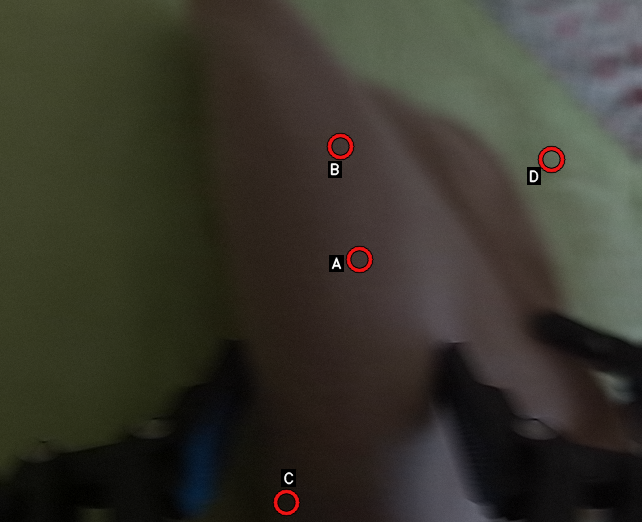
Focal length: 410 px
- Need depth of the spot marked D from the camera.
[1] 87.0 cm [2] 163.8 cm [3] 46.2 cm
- [3] 46.2 cm
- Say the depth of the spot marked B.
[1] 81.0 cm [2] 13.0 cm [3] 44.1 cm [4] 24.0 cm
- [2] 13.0 cm
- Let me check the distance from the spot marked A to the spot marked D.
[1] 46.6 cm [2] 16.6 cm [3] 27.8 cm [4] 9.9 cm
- [1] 46.6 cm
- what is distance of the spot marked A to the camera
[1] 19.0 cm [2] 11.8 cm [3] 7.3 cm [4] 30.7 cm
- [2] 11.8 cm
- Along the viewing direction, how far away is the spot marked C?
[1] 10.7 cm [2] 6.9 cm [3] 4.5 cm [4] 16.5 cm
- [1] 10.7 cm
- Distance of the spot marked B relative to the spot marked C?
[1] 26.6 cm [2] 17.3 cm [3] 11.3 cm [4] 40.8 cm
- [3] 11.3 cm
